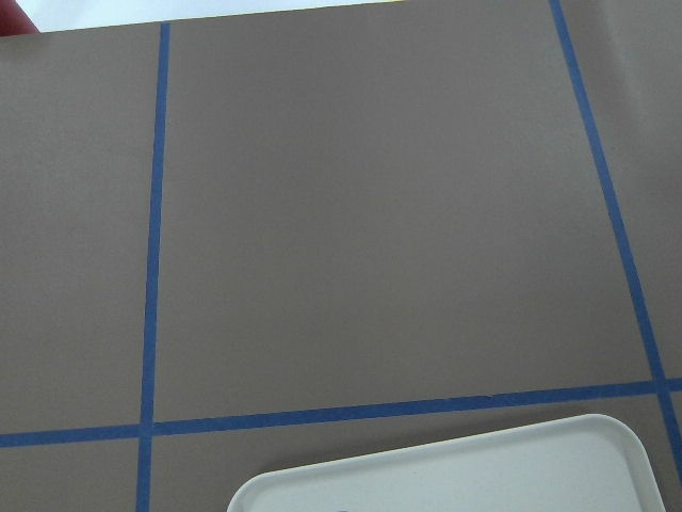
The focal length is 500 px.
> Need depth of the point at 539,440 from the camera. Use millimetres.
~368 millimetres.
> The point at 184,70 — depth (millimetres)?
~489 millimetres.
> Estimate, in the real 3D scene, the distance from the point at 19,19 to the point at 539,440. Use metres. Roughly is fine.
~0.69 metres.
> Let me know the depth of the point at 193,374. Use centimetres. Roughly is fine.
~39 centimetres.
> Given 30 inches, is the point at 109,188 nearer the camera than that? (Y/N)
Y.
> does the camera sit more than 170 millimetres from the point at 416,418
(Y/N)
Y.
